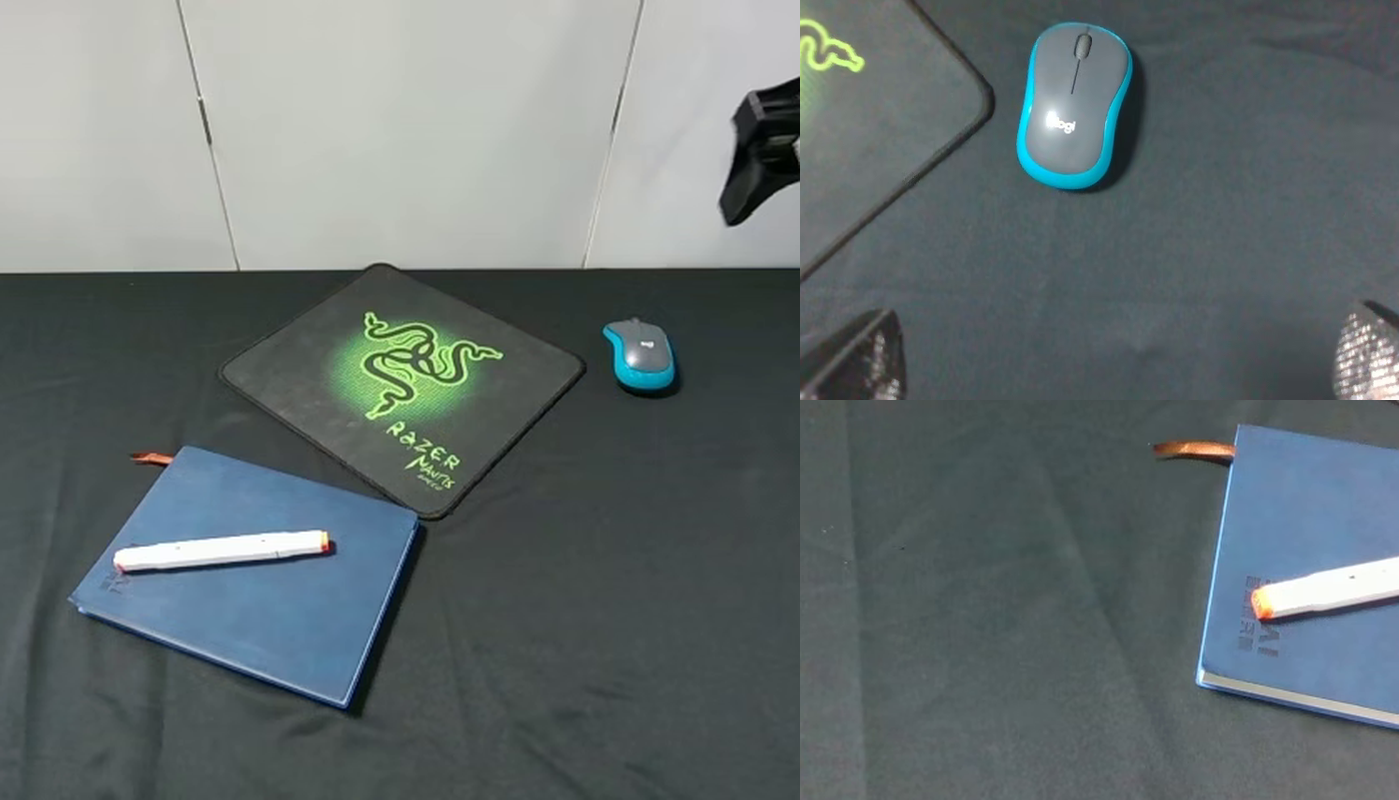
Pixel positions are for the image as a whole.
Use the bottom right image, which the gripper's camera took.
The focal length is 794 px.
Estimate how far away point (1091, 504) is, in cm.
42.3
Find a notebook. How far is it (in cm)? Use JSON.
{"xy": [1351, 501], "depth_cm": 40.8}
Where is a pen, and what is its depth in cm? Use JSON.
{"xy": [1377, 580], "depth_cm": 37.1}
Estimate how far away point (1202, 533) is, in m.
0.412
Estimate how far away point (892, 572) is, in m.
0.401
